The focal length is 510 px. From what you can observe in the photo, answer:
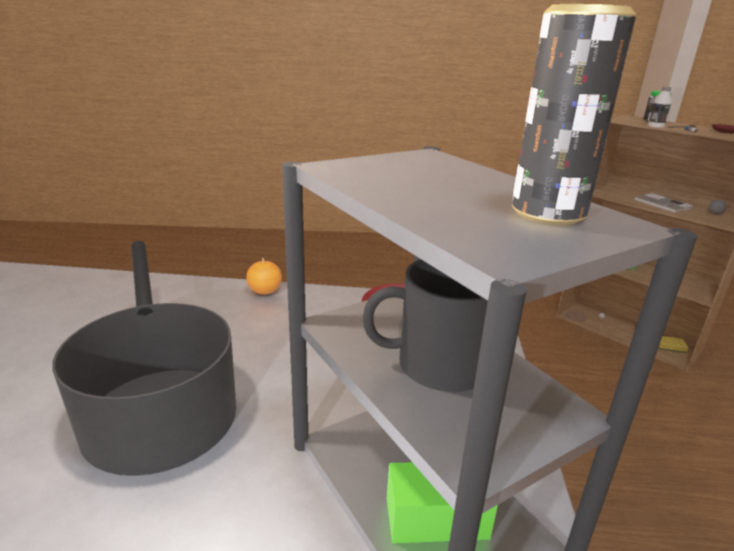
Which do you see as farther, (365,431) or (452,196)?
(365,431)

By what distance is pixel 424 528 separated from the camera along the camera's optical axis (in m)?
0.493

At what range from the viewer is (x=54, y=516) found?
530mm

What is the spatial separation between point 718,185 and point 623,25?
210.7 centimetres

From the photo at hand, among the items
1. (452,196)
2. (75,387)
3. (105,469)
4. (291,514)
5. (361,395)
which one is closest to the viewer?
(452,196)

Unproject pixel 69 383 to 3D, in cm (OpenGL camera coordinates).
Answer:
(-36.3, -13.1, -61.6)

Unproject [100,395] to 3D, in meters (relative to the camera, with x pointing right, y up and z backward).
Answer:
(-0.361, -0.162, -0.685)

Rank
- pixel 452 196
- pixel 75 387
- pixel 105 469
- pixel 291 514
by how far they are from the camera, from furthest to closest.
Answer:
pixel 75 387 → pixel 105 469 → pixel 291 514 → pixel 452 196

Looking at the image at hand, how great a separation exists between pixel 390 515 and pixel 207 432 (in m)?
0.239

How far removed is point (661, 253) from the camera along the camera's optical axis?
1.114 feet

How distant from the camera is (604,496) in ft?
1.463

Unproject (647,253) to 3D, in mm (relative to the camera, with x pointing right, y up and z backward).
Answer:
(182, 15, -328)

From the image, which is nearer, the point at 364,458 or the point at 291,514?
the point at 291,514

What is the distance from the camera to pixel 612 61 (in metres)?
0.301

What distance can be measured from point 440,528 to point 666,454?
59.87 inches

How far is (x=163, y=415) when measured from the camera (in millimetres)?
552

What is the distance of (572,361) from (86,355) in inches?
75.48

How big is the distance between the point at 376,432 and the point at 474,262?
1.324 ft

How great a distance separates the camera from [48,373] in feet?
2.422

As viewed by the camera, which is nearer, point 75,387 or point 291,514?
point 291,514

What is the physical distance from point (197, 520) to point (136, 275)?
1.231ft

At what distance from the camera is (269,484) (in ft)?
1.888

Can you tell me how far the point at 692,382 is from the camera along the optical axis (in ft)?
6.587
